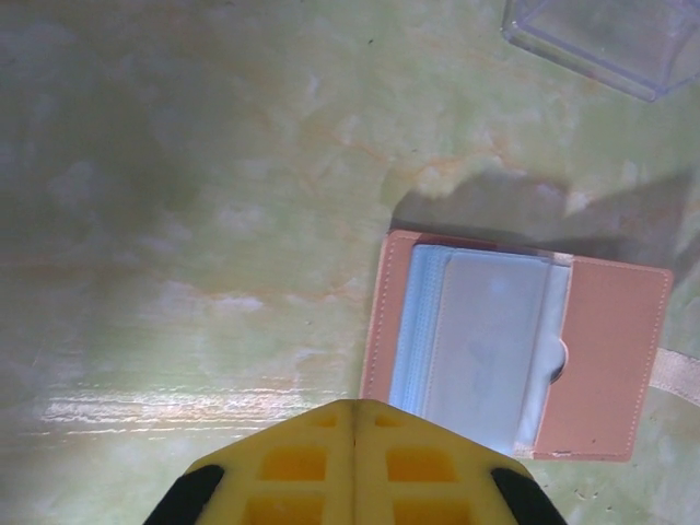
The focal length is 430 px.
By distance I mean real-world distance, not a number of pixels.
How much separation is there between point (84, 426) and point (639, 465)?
0.314 meters

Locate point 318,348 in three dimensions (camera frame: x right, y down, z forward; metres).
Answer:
(-0.012, 0.034, 0.171)

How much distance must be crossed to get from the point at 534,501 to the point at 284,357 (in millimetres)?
120

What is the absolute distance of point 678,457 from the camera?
0.291m

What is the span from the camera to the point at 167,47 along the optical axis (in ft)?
0.440

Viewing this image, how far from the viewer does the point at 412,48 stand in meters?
0.167

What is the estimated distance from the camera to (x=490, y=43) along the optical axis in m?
0.181

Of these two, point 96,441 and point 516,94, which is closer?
point 96,441

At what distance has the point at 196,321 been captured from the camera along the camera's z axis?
0.150 metres

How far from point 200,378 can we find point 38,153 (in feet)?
0.288

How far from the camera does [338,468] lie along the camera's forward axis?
2.53 inches

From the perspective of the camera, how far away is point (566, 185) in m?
0.210

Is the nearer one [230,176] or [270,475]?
[270,475]

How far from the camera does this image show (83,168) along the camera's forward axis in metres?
0.130

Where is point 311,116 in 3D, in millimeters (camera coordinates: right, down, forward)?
(-14, -53, 155)

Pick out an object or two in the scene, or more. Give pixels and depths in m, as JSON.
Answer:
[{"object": "green table", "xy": [165, 219], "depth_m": 0.141}]

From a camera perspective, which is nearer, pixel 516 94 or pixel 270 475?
pixel 270 475

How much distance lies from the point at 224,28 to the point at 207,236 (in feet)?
0.225
